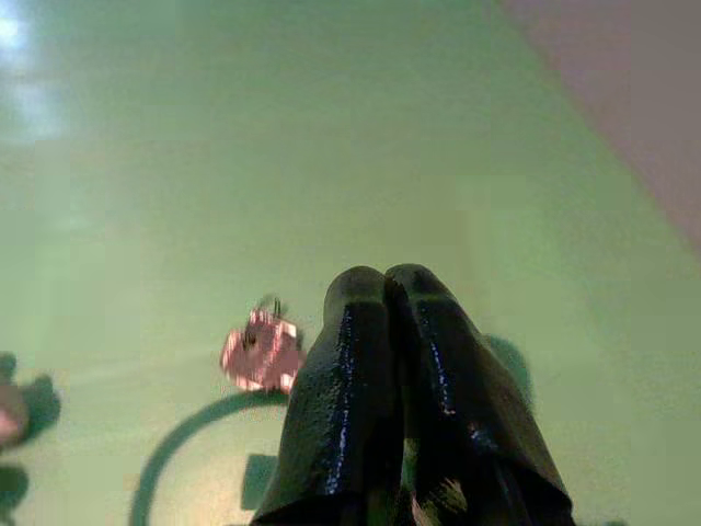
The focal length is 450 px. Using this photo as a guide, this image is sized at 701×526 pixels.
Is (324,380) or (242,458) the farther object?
(242,458)

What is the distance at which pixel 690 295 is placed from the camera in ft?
0.538

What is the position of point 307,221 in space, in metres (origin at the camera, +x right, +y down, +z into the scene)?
(-0.017, -0.016, 0.179)

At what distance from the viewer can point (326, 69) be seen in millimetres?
238

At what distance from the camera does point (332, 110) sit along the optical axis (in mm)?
219

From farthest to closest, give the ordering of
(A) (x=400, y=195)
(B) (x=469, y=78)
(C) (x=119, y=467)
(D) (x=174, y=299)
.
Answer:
(B) (x=469, y=78) → (A) (x=400, y=195) → (D) (x=174, y=299) → (C) (x=119, y=467)

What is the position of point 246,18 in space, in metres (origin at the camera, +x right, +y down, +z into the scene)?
(-0.062, -0.147, 0.263)

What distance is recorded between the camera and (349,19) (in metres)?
0.267

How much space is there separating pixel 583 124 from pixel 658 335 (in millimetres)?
116

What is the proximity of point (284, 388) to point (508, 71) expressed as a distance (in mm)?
210

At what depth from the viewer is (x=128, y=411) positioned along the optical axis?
0.135 meters

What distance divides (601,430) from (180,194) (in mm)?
176

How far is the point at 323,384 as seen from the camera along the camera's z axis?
0.064 meters

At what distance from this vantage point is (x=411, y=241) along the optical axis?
17.5cm

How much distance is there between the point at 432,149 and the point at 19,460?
0.190m

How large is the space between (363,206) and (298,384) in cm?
12.4

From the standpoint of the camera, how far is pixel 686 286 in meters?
0.166

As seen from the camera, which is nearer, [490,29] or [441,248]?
[441,248]

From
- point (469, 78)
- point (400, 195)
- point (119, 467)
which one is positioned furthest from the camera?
point (469, 78)

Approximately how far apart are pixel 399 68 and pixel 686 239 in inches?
6.27

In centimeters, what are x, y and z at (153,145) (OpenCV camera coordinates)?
(-9.0, -5.4, 20.1)

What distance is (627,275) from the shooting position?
16.8cm

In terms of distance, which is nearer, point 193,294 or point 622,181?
point 193,294
